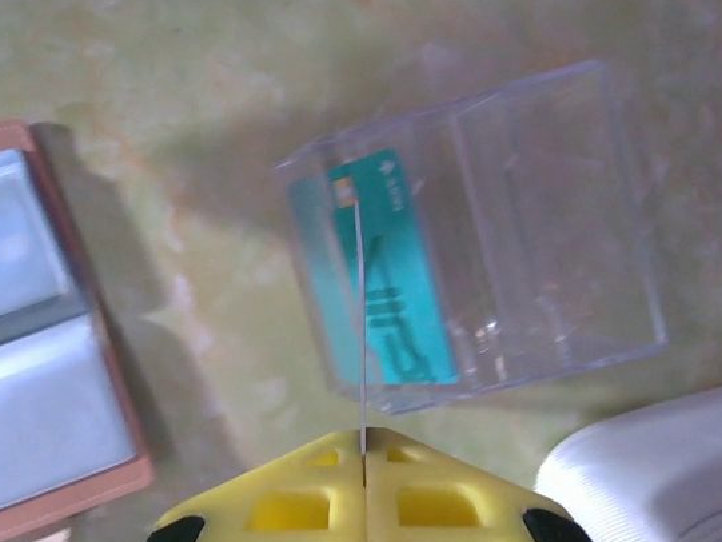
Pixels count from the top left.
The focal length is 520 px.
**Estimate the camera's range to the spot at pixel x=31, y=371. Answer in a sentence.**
The depth is 20.4 cm.

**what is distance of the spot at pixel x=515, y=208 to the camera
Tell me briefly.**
Looks like 23.7 cm.

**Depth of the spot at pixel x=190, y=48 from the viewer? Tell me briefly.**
Looks like 21.4 cm.

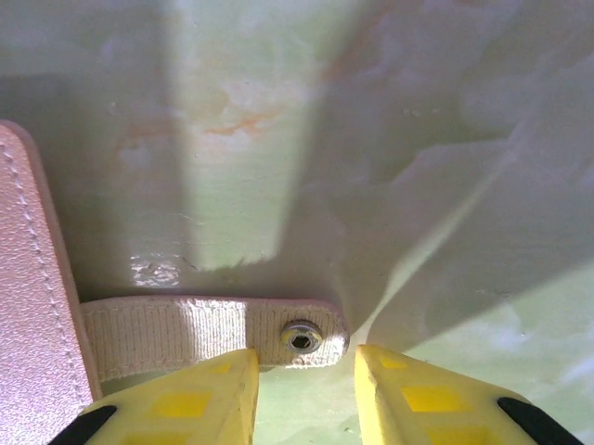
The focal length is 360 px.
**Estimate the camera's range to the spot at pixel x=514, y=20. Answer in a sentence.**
The depth is 6.9 cm.

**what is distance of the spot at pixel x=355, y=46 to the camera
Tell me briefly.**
Looks like 6.9 cm.

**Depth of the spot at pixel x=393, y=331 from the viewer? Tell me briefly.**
Looks like 9.2 cm.

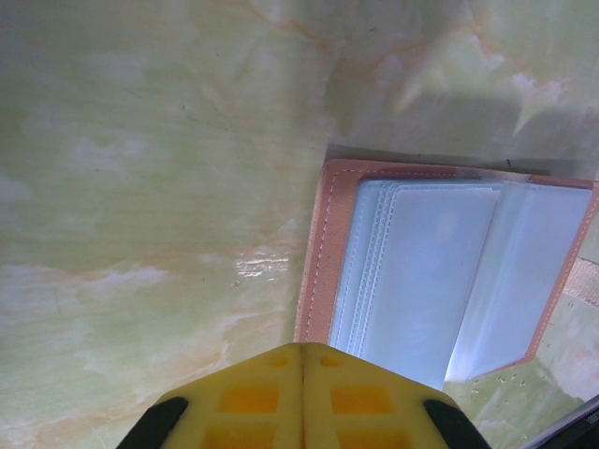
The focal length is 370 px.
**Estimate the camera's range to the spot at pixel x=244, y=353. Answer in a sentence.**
The depth is 11.8 cm.

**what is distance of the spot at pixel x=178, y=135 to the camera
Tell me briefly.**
Looks like 8.5 cm.

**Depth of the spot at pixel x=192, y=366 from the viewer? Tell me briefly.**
Looks like 10.9 cm.

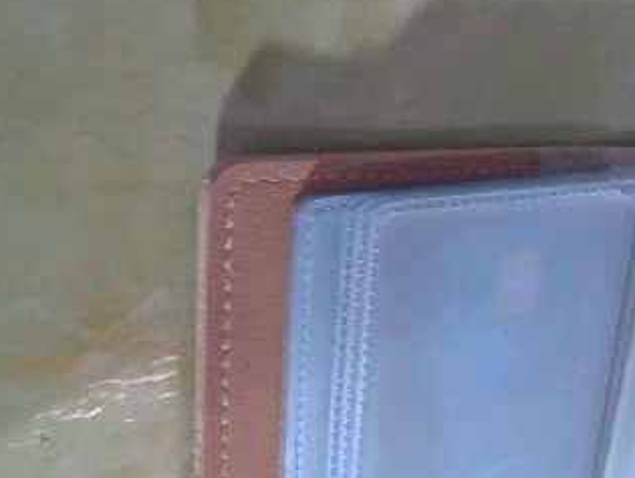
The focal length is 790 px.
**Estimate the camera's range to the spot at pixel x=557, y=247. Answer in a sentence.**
The depth is 12.4 cm.

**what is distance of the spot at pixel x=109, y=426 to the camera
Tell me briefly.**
Looks like 11.3 cm.

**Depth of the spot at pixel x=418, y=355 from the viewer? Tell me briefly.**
Looks like 11.9 cm.

